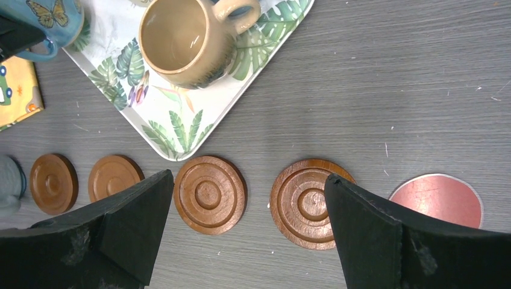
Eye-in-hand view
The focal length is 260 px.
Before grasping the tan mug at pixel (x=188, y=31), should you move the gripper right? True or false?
false
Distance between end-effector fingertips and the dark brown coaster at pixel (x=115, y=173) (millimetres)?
336 mm
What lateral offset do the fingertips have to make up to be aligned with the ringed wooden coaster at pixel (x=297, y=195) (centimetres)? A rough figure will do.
right 6 cm
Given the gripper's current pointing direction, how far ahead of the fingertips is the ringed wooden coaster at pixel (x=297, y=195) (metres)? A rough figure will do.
0.08 m
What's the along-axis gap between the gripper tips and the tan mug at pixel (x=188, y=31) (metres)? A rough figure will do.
0.24 m
